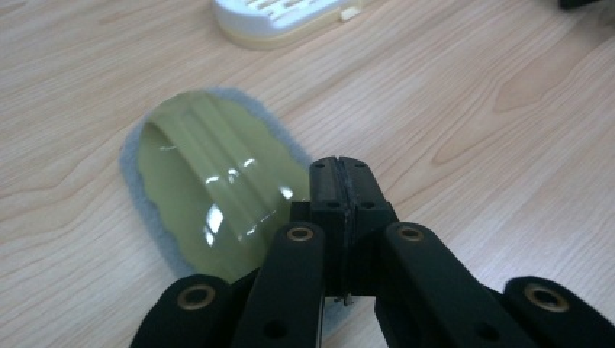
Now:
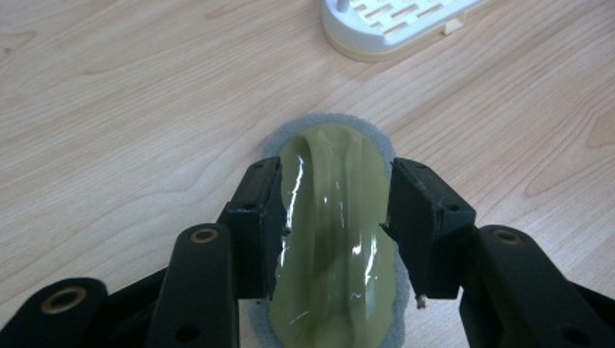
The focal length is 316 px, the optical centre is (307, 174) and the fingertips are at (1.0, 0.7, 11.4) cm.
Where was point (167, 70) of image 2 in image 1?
[51, 71]
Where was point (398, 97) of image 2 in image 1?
[294, 79]
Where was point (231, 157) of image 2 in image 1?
[109, 149]
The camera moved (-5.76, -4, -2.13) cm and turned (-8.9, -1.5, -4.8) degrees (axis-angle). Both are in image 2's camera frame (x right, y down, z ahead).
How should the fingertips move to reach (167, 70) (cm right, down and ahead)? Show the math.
Same point in image 1: (51, 71)
Lens distortion: small
Without the rotation = (51, 71) rotated by (8.9, 1.5, 4.8) degrees = (59, -6)
Parallax in x = 59 − 167 = -108 px
Pixels from centre = 59 − 307 = -248 px
Depth = (focal length × move right − pixels from centre × move ahead) / parallax = (316 × (-5.76) − (-248) × (-2.13)) / (-108) = (-1820.16 − 528.24) / (-108) = -2348.4 / (-108) = 21.7 cm
Right of the camera = (x − centre x) × depth / focal length = (167 − 307) × 21.7 / 316 = -9.6 cm
Down from the camera = (y − centre y) × depth / focal length = (70 − 174) × 21.7 / 316 = -7.1 cm
Offset = (right, down, depth) − fingertips = (-9.6, -7.1, 21.7) − (1.0, 0.7, 11.4) = (-10.6, -7.8, 10.3) cm
Between the fingers? no
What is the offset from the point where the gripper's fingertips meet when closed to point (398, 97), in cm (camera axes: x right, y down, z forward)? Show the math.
Same point in image 1: (294, 79)
Lens distortion: small
Without the rotation = (294, 79) rotated by (8.9, 1.5, 4.8) degrees = (312, 22)
Parallax in x = 312 − 398 = -86 px
Pixels from centre = 312 − 307 = 5 px
Depth = (focal length × move right − pixels from centre × move ahead) / parallax = (316 × (-5.76) − 5 × (-2.13)) / (-86) = (-1820.16 − (-10.65)) / (-86) = -1809.51 / (-86) = 21.0 cm
Right of the camera = (x − centre x) × depth / focal length = (398 − 307) × 21.0 / 316 = 6.0 cm
Down from the camera = (y − centre y) × depth / focal length = (97 − 174) × 21.0 / 316 = -5.1 cm
Offset = (right, down, depth) − fingertips = (6.0, -5.1, 21.0) − (1.0, 0.7, 11.4) = (5.0, -5.8, 9.6) cm
Between the fingers? no
